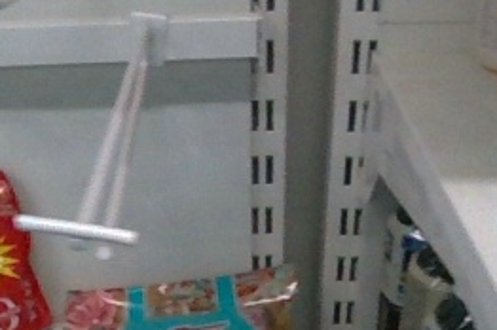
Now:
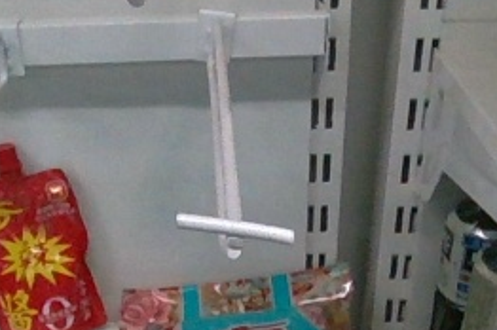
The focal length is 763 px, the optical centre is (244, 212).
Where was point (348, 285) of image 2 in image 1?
[292, 287]
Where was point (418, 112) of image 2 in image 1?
[358, 114]
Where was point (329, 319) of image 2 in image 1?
[270, 321]
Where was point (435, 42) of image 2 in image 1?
[372, 44]
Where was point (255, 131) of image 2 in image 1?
[195, 133]
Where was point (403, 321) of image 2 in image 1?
[351, 323]
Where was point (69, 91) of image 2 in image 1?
[6, 93]
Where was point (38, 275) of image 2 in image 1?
out of view
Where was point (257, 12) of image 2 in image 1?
[190, 14]
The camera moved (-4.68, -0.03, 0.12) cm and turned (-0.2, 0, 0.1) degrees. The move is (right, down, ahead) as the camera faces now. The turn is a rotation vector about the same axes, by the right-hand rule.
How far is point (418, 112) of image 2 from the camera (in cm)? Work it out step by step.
In image 1: (358, 114)
Lens distortion: small
With the camera's turn undone = (358, 114) rotated by (0.2, 0, -0.1) degrees = (358, 111)
Parallax in x = 358 - 418 = -60 px
Pixels from centre = 358 - 244 = 114 px
Depth = (focal length * move right - pixels from centre * move ahead) / parallax = (763 * (-4.68) - 114 * 0.12) / (-60) = (-3570.84 - 13.68) / (-60) = -3584.52 / (-60) = 59.7 cm
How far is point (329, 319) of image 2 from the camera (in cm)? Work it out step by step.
In image 1: (270, 321)
Lens distortion: small
With the camera's turn undone = (270, 321) rotated by (0.2, 0, -0.1) degrees = (270, 318)
Parallax in x = 270 - 329 = -59 px
Pixels from centre = 270 - 244 = 26 px
Depth = (focal length * move right - pixels from centre * move ahead) / parallax = (763 * (-4.68) - 26 * 0.12) / (-59) = (-3570.84 - 3.12) / (-59) = -3573.96 / (-59) = 60.6 cm
